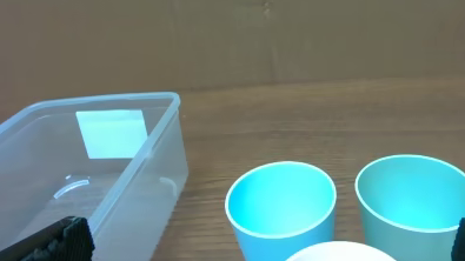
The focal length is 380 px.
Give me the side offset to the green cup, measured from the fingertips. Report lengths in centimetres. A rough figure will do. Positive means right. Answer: +12
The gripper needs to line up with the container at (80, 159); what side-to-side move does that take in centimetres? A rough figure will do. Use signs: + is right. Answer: -23
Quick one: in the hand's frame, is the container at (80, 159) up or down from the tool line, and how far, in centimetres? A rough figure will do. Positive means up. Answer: -18
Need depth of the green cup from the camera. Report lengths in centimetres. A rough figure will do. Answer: 29
